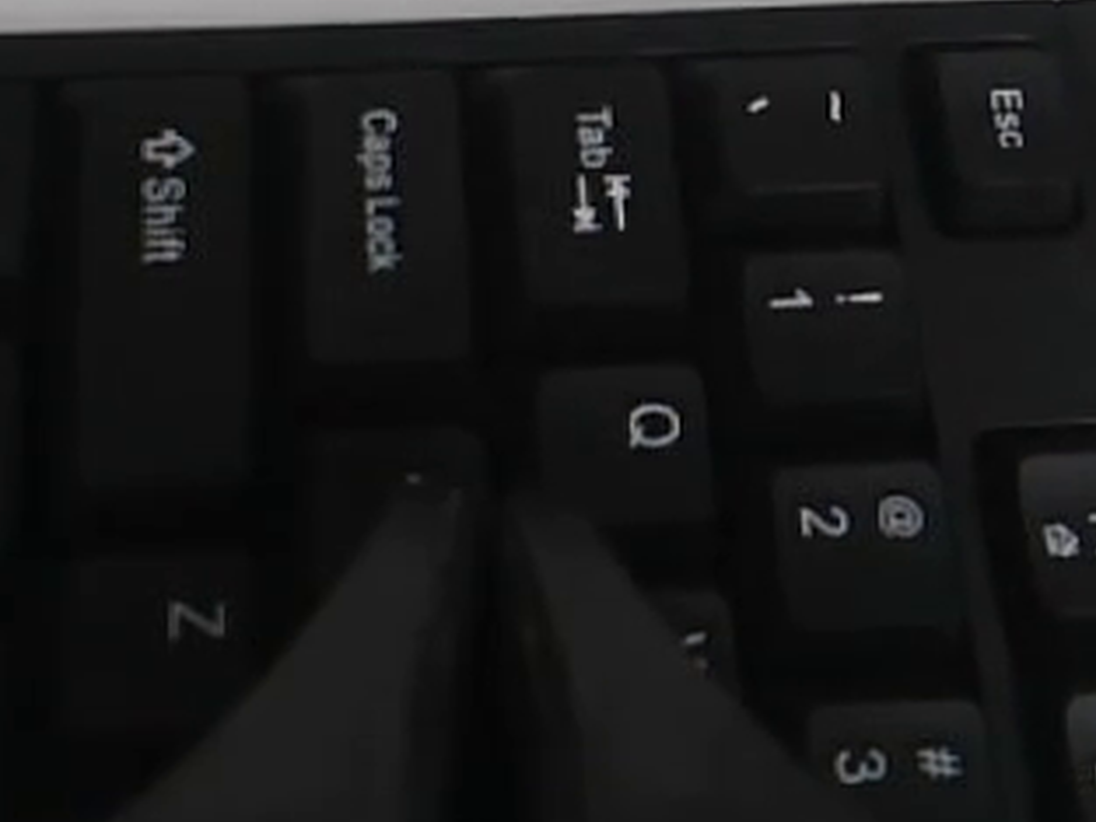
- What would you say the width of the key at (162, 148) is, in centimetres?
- I'd estimate 1.5cm.
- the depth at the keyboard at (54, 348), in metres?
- 0.145m, roughly.
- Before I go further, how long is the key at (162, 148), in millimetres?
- Probably 38mm.
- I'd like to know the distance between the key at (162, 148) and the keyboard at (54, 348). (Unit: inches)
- approx 0.8in
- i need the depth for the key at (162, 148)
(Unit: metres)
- The depth is 0.152m.
